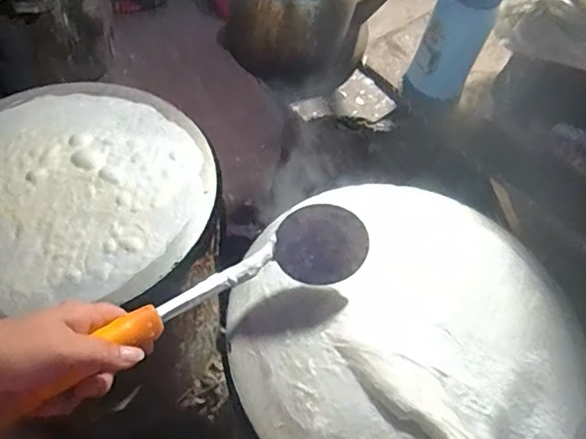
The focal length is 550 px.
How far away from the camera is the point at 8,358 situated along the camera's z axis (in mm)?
349

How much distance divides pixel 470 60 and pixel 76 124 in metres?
0.541

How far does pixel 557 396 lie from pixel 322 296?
0.251 meters

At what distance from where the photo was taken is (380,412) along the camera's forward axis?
0.525m

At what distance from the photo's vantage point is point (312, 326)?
0.568 m

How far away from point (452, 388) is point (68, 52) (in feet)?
5.149

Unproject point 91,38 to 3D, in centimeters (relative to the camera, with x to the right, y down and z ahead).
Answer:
(-62.3, -56.3, 166.9)

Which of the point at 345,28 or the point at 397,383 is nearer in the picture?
the point at 397,383

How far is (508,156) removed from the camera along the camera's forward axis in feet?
2.412

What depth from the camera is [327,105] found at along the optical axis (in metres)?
0.798

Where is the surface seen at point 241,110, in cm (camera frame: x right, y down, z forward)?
(-17.3, -37.0, 183.7)

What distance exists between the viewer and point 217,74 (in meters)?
1.772

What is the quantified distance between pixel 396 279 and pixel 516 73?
31.1cm

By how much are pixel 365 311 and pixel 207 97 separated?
1.382 metres

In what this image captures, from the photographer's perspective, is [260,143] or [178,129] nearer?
[178,129]

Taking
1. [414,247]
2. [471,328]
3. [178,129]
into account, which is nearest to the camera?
[471,328]

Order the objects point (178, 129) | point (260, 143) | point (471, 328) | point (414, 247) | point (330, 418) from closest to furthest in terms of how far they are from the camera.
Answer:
point (330, 418)
point (471, 328)
point (414, 247)
point (178, 129)
point (260, 143)

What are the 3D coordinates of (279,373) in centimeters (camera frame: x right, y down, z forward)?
(-1.3, 14.8, 54.3)

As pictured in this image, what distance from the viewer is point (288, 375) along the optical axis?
54.1 cm

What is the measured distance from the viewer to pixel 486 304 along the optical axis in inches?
24.12

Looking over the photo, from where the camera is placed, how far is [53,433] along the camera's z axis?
0.834 metres

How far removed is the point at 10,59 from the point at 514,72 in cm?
148.0

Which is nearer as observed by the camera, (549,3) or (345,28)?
(549,3)
